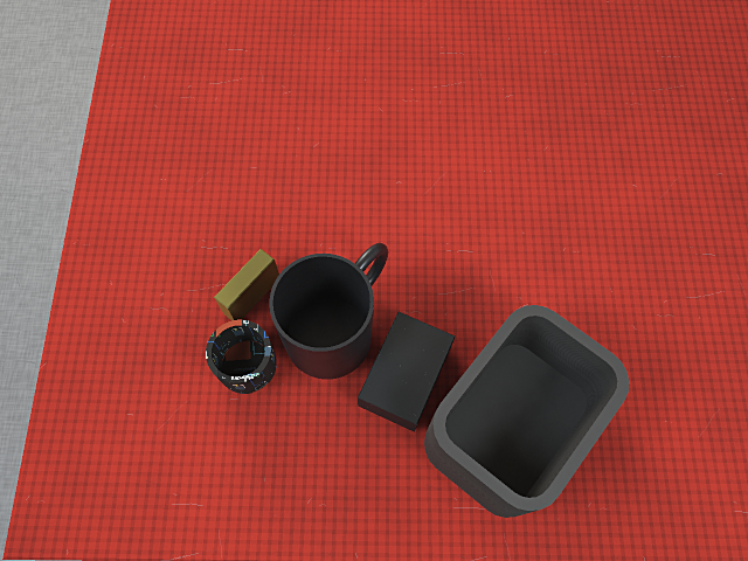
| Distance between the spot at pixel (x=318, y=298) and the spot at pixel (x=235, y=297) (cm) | 7.7cm |
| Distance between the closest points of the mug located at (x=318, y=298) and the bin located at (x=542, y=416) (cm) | 7.6cm |
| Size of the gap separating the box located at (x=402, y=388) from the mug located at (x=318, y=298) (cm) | 1.1cm |
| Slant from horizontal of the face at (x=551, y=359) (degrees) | 88° |
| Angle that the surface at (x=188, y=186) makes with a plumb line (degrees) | 90° |
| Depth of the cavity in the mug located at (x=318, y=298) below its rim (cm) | 8.9cm |
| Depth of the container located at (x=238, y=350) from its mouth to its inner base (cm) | 4.1cm |
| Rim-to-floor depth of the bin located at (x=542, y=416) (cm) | 7.6cm |
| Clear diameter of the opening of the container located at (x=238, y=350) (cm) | 4.2cm |
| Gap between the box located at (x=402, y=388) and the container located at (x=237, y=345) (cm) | 7.5cm |
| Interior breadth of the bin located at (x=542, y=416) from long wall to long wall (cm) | 8.4cm |
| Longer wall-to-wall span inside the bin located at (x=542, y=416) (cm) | 11.8cm |
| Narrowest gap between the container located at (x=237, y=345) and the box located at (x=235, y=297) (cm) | 1.1cm |
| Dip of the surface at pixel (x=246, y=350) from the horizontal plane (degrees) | 0° |
